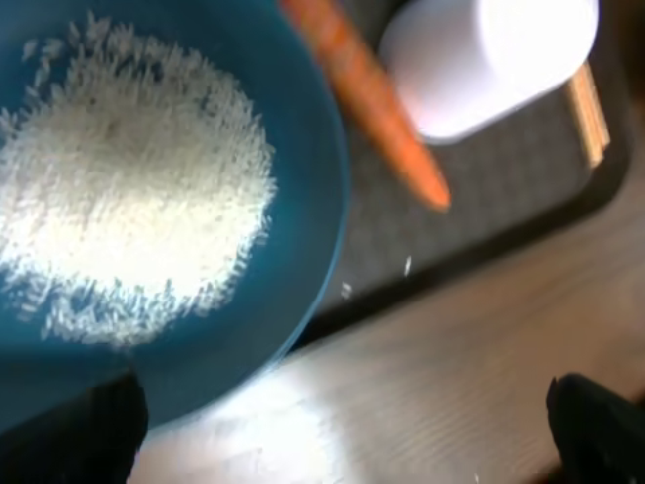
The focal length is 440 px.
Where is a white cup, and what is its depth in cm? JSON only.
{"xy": [476, 54], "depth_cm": 16.8}
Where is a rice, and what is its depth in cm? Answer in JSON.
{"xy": [118, 192], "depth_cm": 19.9}
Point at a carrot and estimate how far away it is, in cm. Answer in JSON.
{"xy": [348, 62], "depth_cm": 20.3}
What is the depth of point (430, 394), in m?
0.26
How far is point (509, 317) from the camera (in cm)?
27.5
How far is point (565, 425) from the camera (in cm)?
9.3
